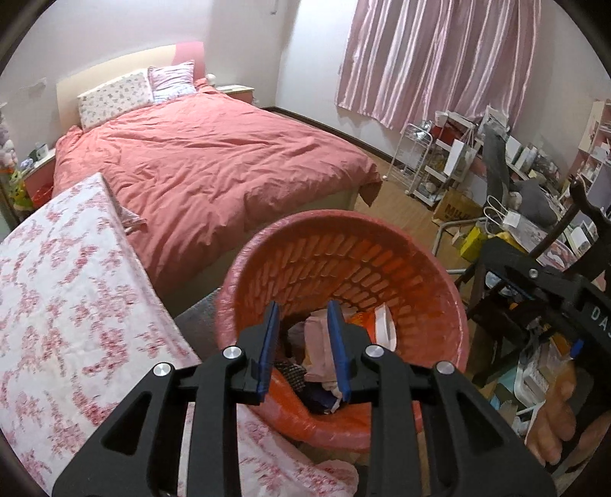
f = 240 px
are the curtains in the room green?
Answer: no, they're pink
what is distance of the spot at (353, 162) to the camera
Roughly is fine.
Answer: The camera depth at the spot at (353, 162) is 101 centimetres.
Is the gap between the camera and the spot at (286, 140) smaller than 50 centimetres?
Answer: no
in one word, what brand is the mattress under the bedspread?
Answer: unknown
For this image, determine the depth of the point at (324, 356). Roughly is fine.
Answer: The range from the camera to the point at (324, 356) is 36 centimetres.
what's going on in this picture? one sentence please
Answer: a black gripper is held over a reddish-orange plastic basket with some items in it, in a bedroom with a coral-covered bed, a floral-covered surface and a cluttered corner by pink curtains.
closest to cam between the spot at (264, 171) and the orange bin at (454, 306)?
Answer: Of the two, the spot at (264, 171) and the orange bin at (454, 306), the one nearest the camera is the orange bin at (454, 306).
